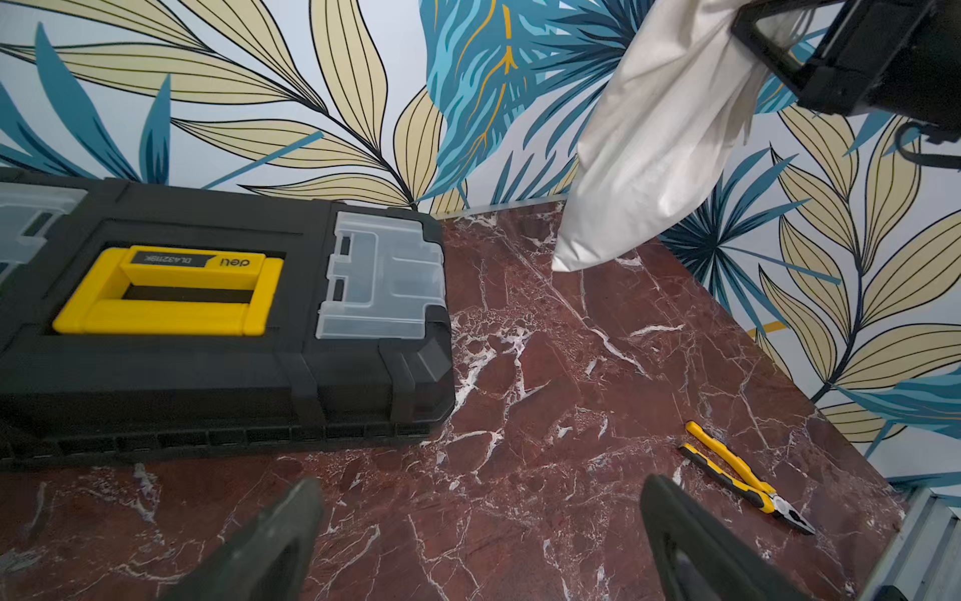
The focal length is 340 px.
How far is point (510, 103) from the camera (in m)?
0.570
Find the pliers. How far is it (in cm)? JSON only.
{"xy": [756, 491], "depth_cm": 44.2}
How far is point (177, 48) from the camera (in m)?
0.338
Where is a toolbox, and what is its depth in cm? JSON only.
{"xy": [211, 322], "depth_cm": 23.8}
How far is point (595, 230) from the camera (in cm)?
33.1
